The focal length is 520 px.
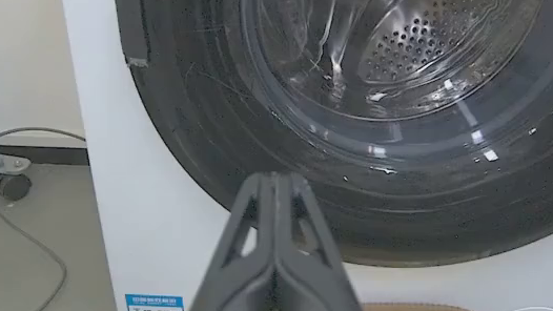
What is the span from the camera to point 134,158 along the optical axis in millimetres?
510

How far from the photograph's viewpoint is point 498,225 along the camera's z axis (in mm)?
492

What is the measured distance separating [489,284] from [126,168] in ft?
1.35

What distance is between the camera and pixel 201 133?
460 millimetres

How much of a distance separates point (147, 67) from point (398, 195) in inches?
10.21

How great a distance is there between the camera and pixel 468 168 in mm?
499

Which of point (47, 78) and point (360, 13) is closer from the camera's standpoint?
point (360, 13)

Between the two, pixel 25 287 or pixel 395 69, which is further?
pixel 25 287

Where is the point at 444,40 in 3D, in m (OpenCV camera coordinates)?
(0.160, -0.109, 0.489)

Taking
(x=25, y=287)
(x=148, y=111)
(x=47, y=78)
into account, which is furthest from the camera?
(x=47, y=78)

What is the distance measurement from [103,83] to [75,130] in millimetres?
665

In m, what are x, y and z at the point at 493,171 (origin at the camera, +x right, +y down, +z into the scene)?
(0.209, 0.017, 0.493)

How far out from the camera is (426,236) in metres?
0.50

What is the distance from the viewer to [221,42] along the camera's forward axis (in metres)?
0.45

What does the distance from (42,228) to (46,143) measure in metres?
0.23

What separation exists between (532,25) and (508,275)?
26.9 cm

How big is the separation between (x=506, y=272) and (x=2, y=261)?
78.0cm

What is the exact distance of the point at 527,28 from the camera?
1.587 feet

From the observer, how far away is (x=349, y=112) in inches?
20.55

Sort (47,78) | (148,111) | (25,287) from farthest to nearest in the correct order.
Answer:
1. (47,78)
2. (25,287)
3. (148,111)

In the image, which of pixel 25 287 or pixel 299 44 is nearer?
pixel 299 44

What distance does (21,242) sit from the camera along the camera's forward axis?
90.8 cm

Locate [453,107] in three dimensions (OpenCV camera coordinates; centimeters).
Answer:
(17.9, -4.8, 51.9)
